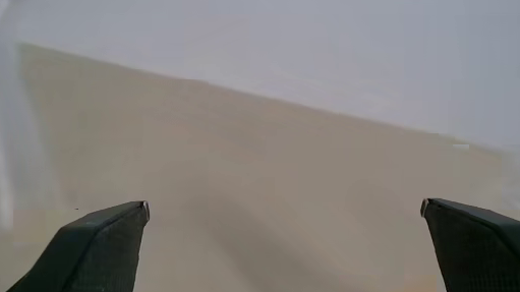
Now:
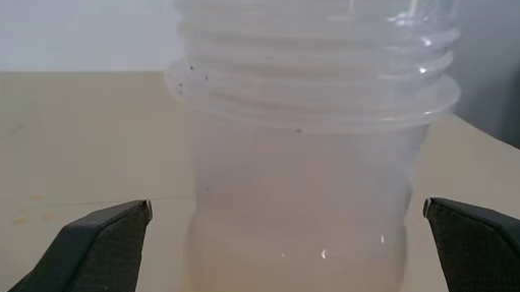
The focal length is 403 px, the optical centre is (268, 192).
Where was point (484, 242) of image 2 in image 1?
on the gripper
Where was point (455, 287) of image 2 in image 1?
on the gripper
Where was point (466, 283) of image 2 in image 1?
on the gripper
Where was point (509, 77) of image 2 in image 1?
out of view
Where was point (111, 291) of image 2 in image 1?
on the gripper
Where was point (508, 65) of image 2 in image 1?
out of view
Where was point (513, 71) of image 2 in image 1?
out of view
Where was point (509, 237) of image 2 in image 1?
on the gripper
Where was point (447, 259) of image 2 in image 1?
on the gripper
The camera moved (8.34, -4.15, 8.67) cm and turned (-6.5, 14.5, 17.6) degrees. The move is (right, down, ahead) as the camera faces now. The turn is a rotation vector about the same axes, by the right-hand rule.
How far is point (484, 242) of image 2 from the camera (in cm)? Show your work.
Same point in image 1: it moves with the camera, so can't triangulate
Estimated depth ≈ 7.6 cm
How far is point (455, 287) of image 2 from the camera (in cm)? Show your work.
Same point in image 1: it moves with the camera, so can't triangulate
Estimated depth ≈ 8.7 cm
